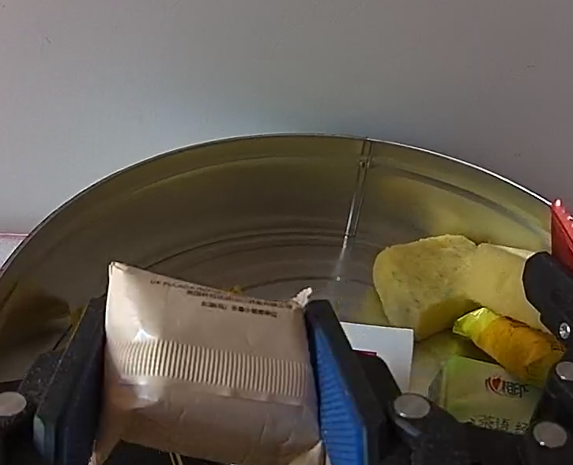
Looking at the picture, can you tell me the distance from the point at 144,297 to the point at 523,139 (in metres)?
0.226

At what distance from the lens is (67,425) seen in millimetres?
74

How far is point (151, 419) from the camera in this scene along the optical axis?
0.092 meters

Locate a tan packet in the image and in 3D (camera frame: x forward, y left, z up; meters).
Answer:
(209, 374), at (0.095, 0.015, -0.029)

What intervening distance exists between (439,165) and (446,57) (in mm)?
54

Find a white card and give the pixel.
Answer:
(379, 343)

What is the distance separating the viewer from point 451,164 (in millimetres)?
234

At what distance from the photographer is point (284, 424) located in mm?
96

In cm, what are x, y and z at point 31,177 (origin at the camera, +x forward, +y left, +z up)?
(22.2, 13.0, 2.7)

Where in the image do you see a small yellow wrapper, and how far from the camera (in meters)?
[510,339], 0.192 meters

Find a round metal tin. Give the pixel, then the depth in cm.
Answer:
(201,196), 21.4 cm

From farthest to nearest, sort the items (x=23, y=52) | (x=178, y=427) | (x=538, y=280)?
(x=23, y=52), (x=538, y=280), (x=178, y=427)

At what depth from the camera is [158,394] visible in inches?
3.57

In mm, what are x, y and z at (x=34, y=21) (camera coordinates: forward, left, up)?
(174, 107, 91)

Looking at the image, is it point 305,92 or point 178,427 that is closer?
point 178,427

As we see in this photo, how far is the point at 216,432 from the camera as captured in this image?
3.75 inches

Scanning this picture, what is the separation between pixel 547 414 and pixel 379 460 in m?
0.051

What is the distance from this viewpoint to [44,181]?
0.738ft

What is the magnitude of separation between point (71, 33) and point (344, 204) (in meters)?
0.151

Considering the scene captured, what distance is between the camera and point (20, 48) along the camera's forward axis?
180mm

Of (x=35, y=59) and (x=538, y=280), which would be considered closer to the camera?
(x=538, y=280)
